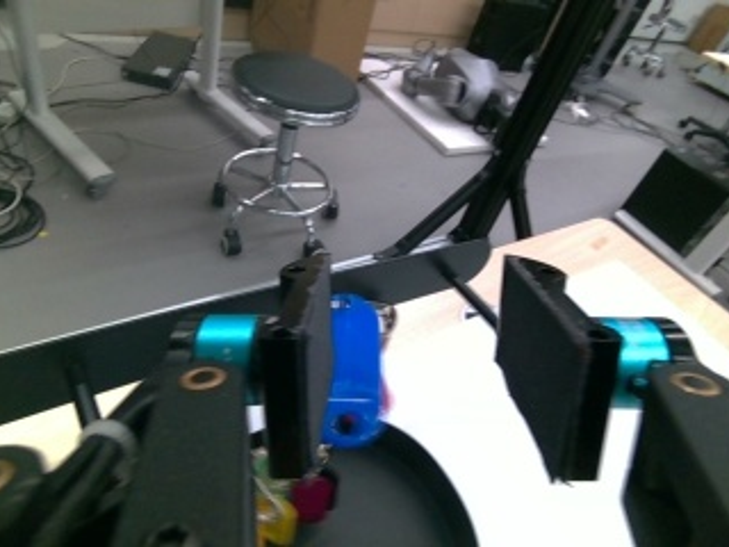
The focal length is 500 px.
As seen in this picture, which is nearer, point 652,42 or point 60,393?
point 60,393

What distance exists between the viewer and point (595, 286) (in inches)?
21.68

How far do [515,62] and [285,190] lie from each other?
2.455 m

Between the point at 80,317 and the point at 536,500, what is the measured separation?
3.533ft

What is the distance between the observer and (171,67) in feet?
6.455

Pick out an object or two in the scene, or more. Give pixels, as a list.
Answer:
- blue tag (354,365)

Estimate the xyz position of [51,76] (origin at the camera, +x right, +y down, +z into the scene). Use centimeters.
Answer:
(-113.0, -71.1, 178.1)

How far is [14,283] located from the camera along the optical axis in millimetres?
1125

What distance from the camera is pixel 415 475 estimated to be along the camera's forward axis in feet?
1.067

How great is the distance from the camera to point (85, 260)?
1224 millimetres

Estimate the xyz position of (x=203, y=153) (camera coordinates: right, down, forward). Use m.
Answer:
(-0.544, -0.406, 1.679)

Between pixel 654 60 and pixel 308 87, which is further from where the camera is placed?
pixel 654 60

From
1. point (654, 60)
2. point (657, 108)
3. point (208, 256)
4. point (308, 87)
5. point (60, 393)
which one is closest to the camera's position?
point (60, 393)

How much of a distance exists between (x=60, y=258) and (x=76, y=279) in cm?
8.2

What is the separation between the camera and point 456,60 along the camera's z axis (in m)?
2.254

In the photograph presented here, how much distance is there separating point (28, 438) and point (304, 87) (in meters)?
1.042

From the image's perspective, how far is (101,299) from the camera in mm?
1153

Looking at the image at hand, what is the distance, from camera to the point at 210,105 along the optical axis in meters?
1.878
